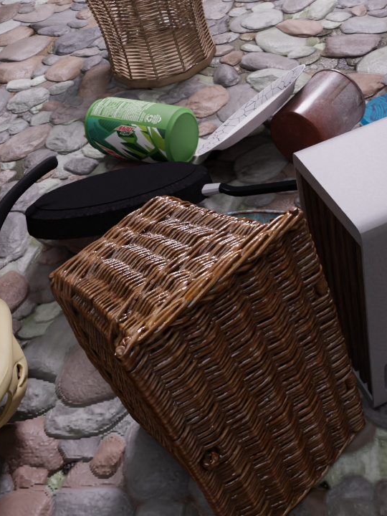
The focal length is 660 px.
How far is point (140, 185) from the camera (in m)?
0.76
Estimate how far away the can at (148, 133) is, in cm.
91.9
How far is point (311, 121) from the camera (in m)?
0.84
